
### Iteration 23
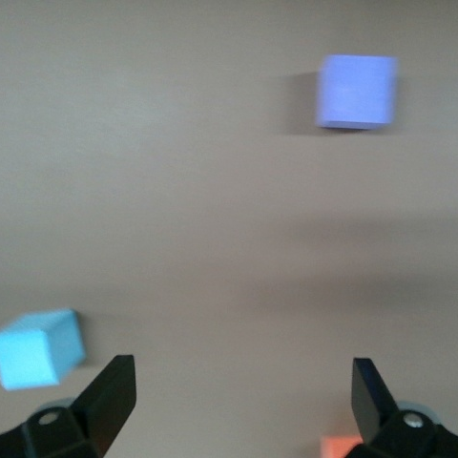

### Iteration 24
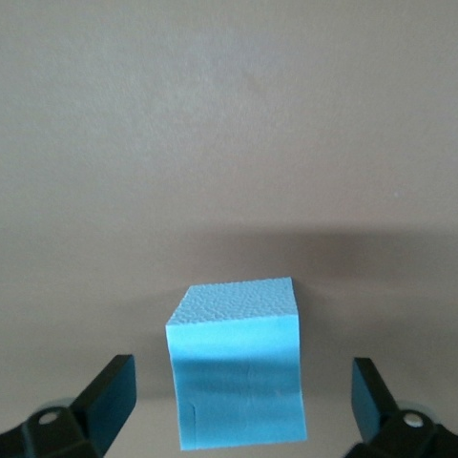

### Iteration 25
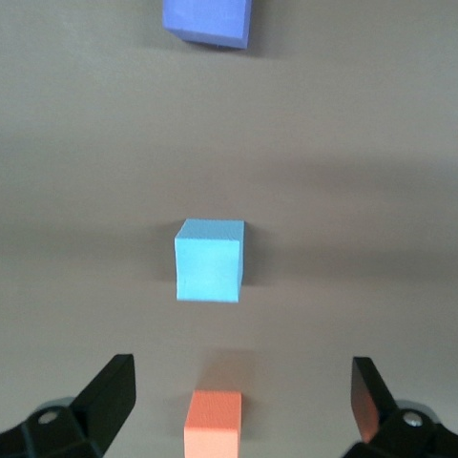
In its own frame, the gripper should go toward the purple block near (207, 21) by 0.035 metres to the left and 0.200 metres up.
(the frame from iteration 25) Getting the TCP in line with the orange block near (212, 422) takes 0.054 metres to the left and 0.187 metres down.
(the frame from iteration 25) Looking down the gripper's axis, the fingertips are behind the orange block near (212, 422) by 0.235 metres.
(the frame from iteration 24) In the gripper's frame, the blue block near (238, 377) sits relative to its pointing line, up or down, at 0.002 metres down.
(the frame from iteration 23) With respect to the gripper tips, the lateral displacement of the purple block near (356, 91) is 0.093 metres to the right.
